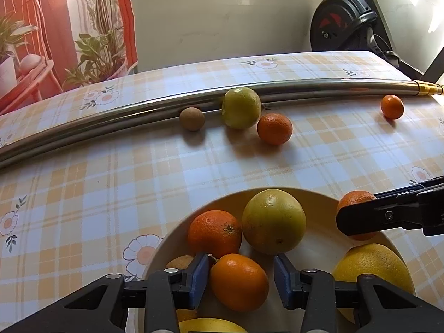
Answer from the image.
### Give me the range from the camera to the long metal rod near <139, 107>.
About 279 mm.

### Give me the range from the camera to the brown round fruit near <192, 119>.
About 280 mm.

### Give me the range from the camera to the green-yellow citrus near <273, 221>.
About 173 mm.

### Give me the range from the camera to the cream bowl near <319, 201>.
About 208 mm.

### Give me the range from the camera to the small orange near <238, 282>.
About 146 mm.

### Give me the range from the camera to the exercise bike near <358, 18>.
About 867 mm.

